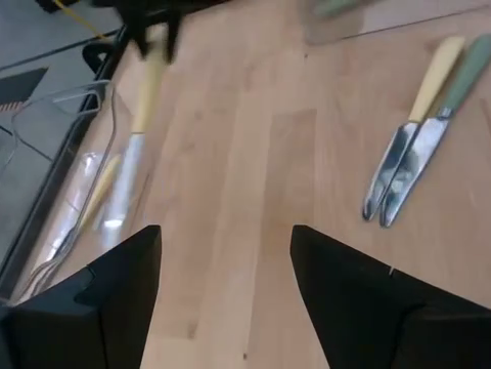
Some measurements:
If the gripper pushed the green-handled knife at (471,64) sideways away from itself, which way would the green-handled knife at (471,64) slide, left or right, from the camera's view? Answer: Right
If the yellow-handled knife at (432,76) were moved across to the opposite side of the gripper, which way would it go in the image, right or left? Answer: Left
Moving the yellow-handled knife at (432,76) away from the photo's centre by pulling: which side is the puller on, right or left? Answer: Right
